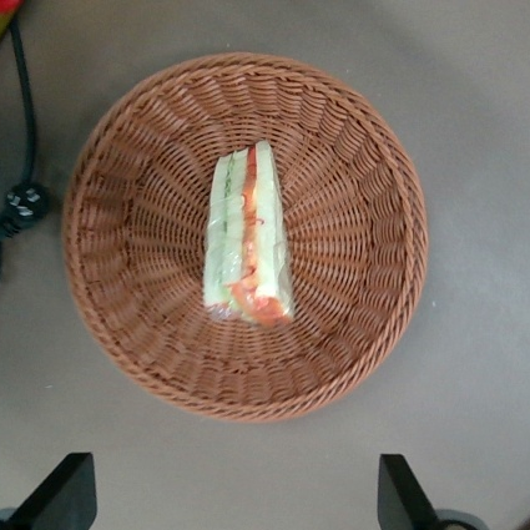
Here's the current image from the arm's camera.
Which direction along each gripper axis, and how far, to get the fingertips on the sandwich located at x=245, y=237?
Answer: left: 0.8cm; up: 7.0cm; forward: 18.4cm
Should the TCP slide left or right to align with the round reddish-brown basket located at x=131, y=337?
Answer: left
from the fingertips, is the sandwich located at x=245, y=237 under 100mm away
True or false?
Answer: false
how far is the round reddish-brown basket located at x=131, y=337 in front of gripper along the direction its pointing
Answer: 26.3cm
